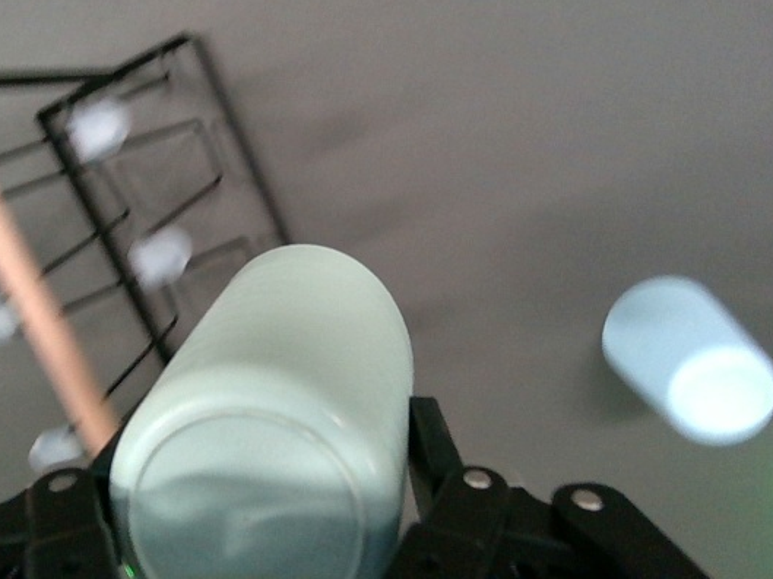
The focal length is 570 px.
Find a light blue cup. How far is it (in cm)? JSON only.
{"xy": [690, 360], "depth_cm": 30.6}
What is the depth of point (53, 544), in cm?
8.9
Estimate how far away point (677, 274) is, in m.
0.377
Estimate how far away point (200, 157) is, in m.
0.398
